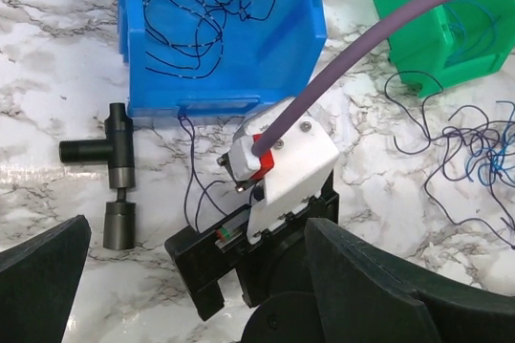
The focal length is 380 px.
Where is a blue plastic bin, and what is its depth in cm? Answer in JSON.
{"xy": [265, 61], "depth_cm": 37.7}
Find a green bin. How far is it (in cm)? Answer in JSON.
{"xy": [462, 41], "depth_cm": 45.7}
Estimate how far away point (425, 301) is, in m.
0.069
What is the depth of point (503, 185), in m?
0.468
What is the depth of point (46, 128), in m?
0.334
